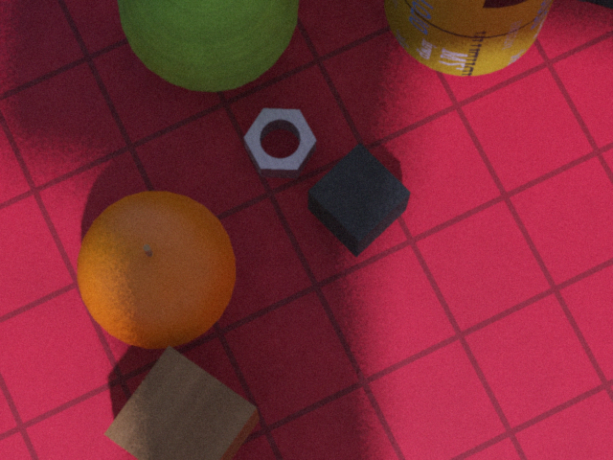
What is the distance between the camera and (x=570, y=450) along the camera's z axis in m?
0.583

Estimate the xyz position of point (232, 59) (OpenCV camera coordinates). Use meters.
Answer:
(-0.029, -0.066, 0.569)

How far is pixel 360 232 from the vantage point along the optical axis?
1.883 feet

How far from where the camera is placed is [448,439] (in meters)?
0.584

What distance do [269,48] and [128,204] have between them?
83mm

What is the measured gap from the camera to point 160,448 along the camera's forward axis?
1.779 feet

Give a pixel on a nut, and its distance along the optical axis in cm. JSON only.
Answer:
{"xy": [275, 123], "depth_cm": 60.4}

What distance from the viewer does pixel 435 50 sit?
0.593 metres

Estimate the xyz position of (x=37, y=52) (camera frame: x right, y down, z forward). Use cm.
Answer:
(-11.4, -7.5, 62.1)

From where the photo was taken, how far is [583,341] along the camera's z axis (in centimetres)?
59.3

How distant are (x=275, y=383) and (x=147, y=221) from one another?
3.54 inches

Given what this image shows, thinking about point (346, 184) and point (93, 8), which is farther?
point (93, 8)

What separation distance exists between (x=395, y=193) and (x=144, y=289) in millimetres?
108

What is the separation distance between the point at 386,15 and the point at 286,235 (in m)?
0.102

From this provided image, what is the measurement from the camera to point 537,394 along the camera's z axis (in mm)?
588

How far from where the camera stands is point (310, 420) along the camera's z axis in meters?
0.585

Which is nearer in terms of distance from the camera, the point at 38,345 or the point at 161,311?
the point at 161,311

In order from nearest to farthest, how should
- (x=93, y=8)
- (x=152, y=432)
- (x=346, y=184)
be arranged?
(x=152, y=432) → (x=346, y=184) → (x=93, y=8)
